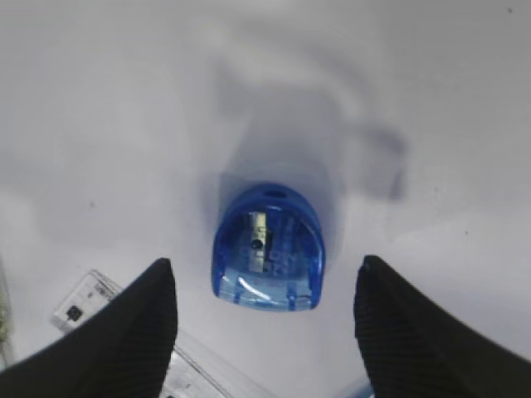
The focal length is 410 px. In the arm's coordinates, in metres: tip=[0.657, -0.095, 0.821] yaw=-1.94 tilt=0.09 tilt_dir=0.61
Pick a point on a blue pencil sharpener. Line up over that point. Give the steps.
Blue pencil sharpener: pixel (268, 249)
Where the gripper would land: (264, 251)
Gap right in the image ≈ 0.002 m
Gap up in the image ≈ 0.001 m
Image right, in the arm's axes = (cos(yaw), sin(yaw)) = (cos(-1.94), sin(-1.94)) = (-0.361, -0.933)
Image up, in the arm's axes = (-sin(yaw), cos(yaw)) = (0.933, -0.361)
Move = gap right × image right + gap up × image up = 0.002 × (-0.361, -0.933) + 0.001 × (0.933, -0.361) = (0.000, -0.002) m
Target = tip + move = (0.657, -0.095) + (0.000, -0.002) = (0.657, -0.097) m
Distance to move = √(0.000² + (-0.002)²) = 0.002 m
Lined up already (within 0.02 m)? 0.002 < 0.02, so yes
